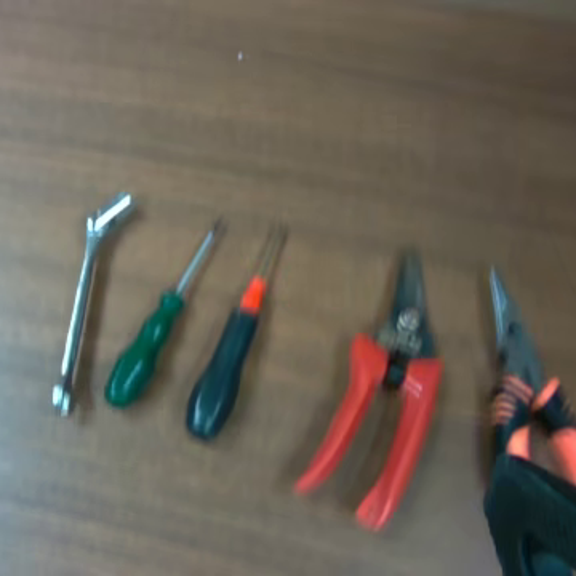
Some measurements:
How far apart are the jaw tips and the red cutters @ (392, 380)? Answer: 21.0 cm.
